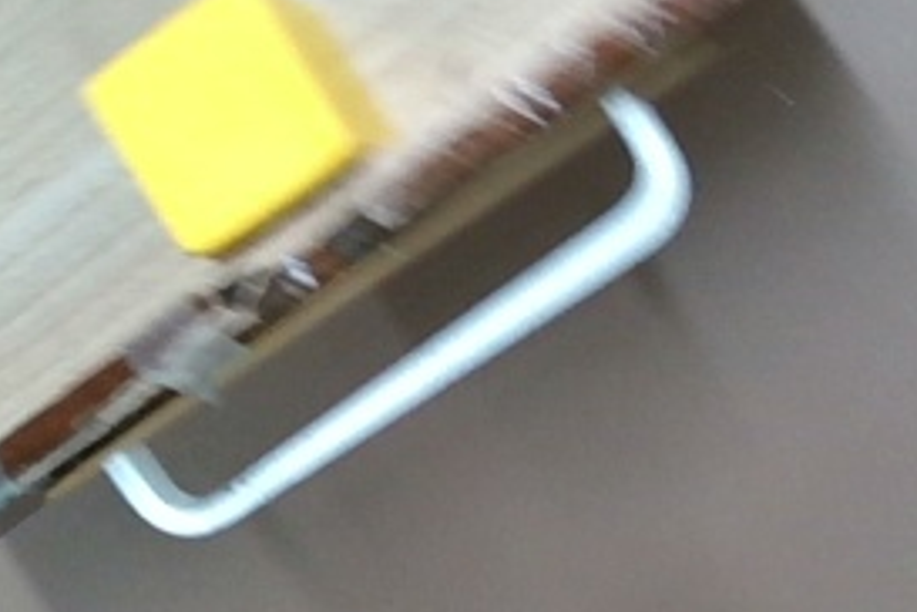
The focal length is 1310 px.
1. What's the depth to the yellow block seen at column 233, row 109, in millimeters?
303 millimeters
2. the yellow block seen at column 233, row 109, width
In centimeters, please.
5.9 centimeters
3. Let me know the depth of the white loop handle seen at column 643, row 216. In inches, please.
13.0 inches
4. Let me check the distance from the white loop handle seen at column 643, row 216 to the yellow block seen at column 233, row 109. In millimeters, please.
103 millimeters
